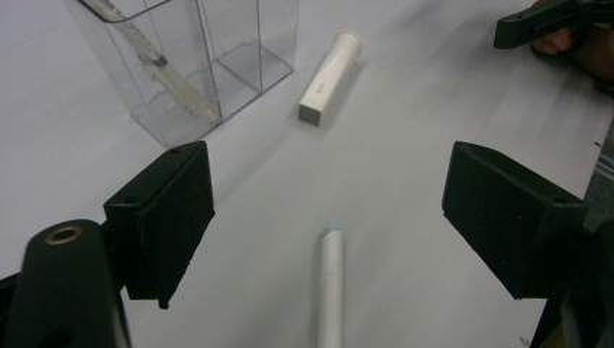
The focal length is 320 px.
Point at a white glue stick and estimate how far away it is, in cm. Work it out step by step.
Position in the image: (343, 52)
Endpoints: (318, 71), (339, 83)
Size in pixels = √((339 − 318)² + (83 − 71)²) = 24 px
Actual size ≈ 1.9 cm
Distance = focal length × actual size / size in pixels = 320 × 1.9 / 24 = 25.3 cm
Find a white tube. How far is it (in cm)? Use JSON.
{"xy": [330, 267], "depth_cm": 17.8}
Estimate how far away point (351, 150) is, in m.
0.23
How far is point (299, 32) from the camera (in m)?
0.30
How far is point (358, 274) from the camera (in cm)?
18.8
